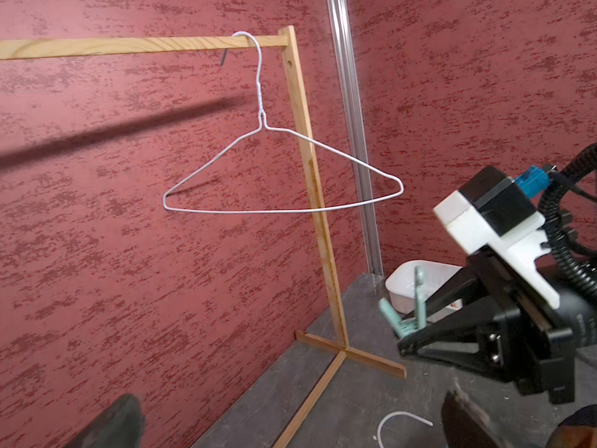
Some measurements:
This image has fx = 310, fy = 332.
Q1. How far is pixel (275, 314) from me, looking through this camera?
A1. Close to 722 mm.

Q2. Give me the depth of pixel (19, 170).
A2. It's roughly 379 mm from the lens.

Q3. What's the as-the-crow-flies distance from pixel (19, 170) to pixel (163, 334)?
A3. Looks like 307 mm.

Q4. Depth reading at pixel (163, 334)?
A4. Estimated at 529 mm.

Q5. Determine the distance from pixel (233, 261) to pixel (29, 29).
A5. Somewhere around 433 mm.

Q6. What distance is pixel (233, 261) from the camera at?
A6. Looks like 623 mm.

